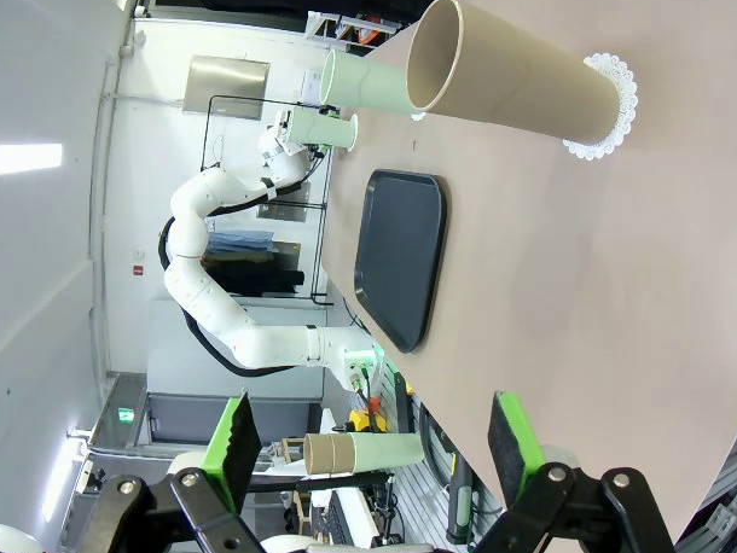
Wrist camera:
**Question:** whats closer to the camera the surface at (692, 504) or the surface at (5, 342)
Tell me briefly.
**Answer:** Looks like the surface at (692, 504).

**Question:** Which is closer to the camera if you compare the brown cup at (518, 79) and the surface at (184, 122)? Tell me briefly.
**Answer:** Should be the brown cup at (518, 79).

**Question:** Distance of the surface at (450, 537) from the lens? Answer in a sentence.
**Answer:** It's roughly 654mm from the lens.

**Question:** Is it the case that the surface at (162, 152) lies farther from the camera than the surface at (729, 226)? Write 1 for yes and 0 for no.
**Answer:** 1

